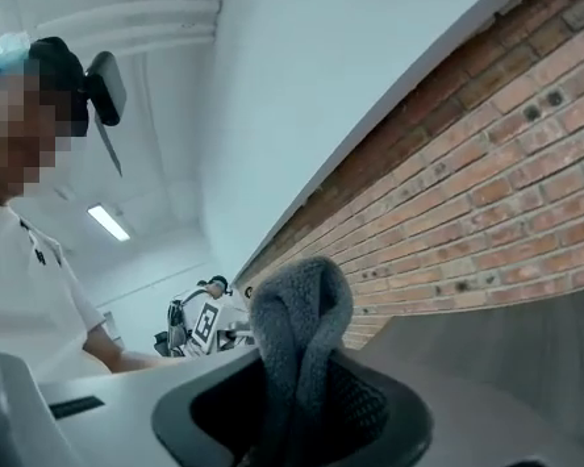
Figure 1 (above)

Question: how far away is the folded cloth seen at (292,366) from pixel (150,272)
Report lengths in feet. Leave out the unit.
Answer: 14.7

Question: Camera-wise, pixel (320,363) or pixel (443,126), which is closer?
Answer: pixel (320,363)

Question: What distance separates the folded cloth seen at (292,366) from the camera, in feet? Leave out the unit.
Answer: 0.3

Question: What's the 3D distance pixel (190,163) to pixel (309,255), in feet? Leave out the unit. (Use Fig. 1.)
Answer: 7.7

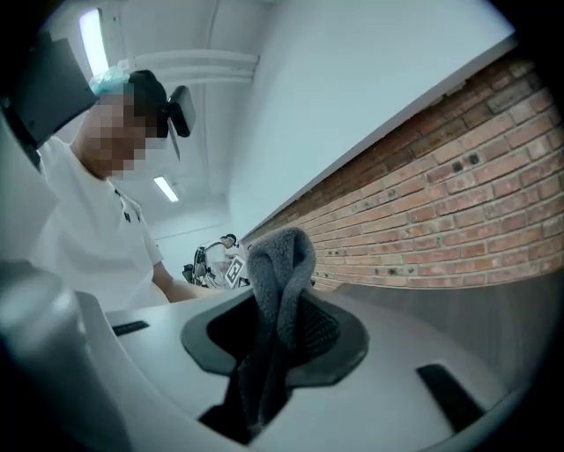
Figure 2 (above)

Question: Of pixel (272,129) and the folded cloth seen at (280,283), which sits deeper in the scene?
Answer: pixel (272,129)

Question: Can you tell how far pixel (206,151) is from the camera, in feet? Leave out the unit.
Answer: 7.1

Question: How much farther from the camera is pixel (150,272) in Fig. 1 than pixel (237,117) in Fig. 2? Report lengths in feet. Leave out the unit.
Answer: 6.2

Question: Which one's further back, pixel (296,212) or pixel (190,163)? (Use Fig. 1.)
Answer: pixel (190,163)

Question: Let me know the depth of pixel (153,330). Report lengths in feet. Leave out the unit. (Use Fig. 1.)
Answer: 10.2

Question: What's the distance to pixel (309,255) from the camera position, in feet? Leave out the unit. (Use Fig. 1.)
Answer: 4.1

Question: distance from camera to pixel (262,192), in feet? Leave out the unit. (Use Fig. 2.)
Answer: 4.6

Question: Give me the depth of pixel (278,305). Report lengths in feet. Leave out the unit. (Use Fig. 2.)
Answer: 0.3

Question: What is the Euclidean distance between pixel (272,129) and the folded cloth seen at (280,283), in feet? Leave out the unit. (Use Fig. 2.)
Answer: 3.8

